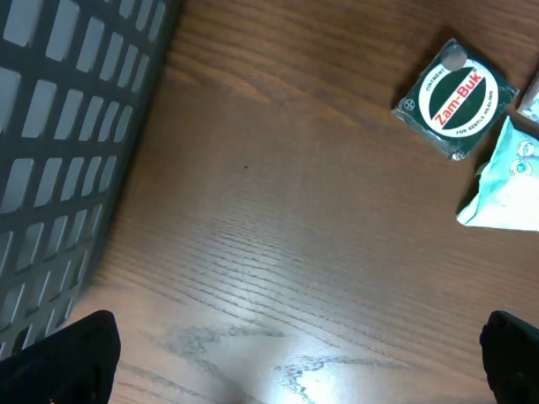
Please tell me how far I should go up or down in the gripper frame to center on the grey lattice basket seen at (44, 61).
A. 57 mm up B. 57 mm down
A
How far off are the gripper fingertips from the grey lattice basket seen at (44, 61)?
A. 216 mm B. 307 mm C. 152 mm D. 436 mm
C
